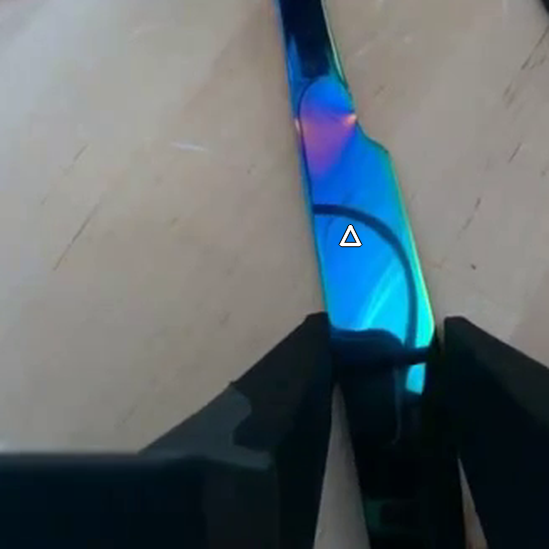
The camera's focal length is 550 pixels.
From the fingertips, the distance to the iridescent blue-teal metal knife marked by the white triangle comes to 2.6 cm.
